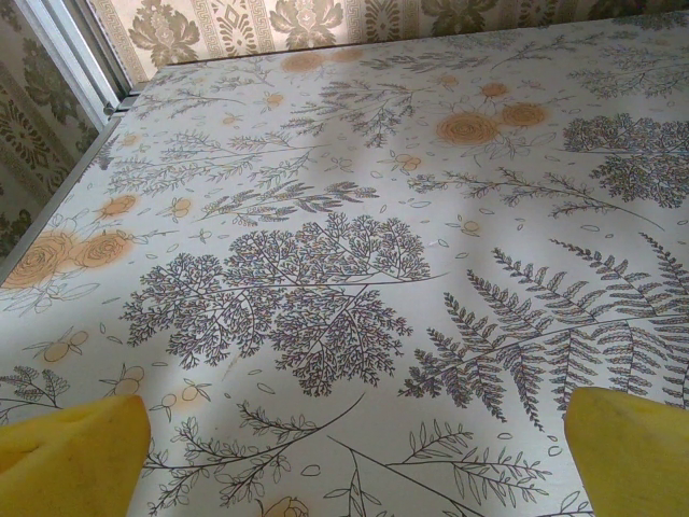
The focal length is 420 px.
Which is closer to the camera if you compare pixel (x=250, y=456) and pixel (x=129, y=120)? pixel (x=250, y=456)
Compute the depth of pixel (x=338, y=361) in camera coordinates. Give it in cm. 18.1
Quick one: pixel (x=261, y=415) or pixel (x=101, y=473), which is farther out from the camera? pixel (x=261, y=415)
What is the Euclidean distance between pixel (x=338, y=361) and pixel (x=250, y=456)? Give it in cm. 5.0
What's the camera's distance to pixel (x=645, y=427)? Give it in cm. 7.1
If I'm looking through this camera, how far away is pixel (x=267, y=348)? Give it in cm. 18.9
